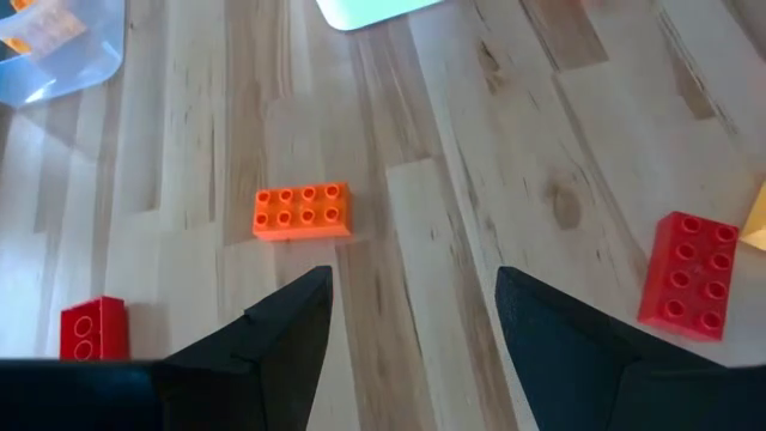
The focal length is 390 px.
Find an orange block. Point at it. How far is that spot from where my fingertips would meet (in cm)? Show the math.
Where the fingertips would meet: at (422, 286), depth ≈ 11.0 cm
Orange block: at (302, 210), depth ≈ 25.8 cm
Ahead = object depth − fingertip depth = 25.8 − 11.0 = 14.8 cm
Right of the fingertips ≈ -6.6 cm
Down from the fingertips ≈ -2.5 cm
Total distance = √(ahead² + right² + down²) = √(14.8² + (-6.6)² + (-2.5)²) = 16.4 cm
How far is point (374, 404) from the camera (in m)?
0.229
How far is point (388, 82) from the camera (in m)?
0.306
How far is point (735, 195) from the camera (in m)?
0.233
